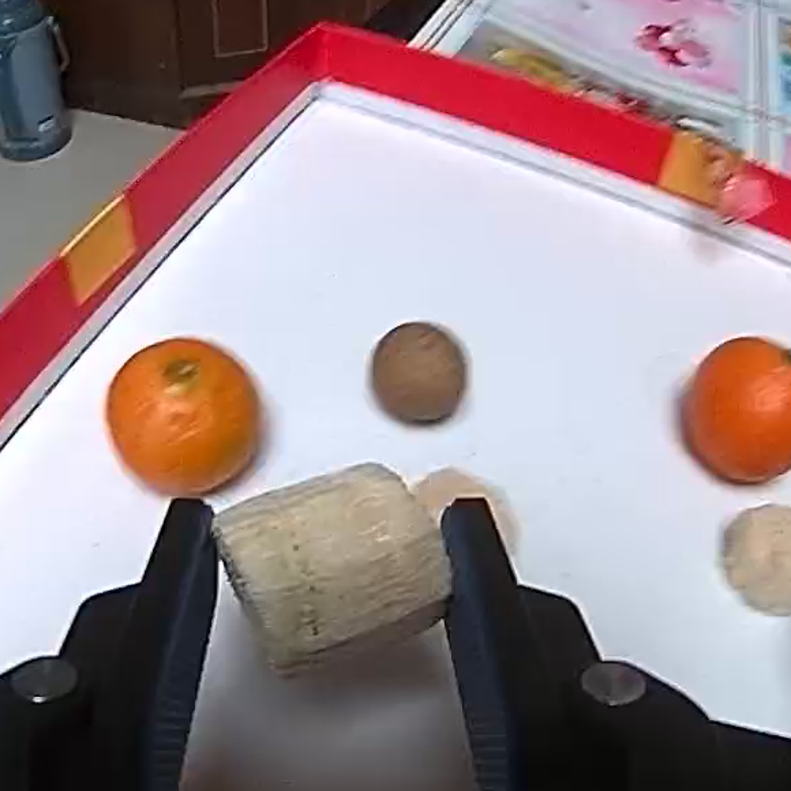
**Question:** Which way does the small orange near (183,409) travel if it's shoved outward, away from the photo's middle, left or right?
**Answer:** left

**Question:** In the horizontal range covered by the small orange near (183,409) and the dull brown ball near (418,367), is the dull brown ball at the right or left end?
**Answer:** right

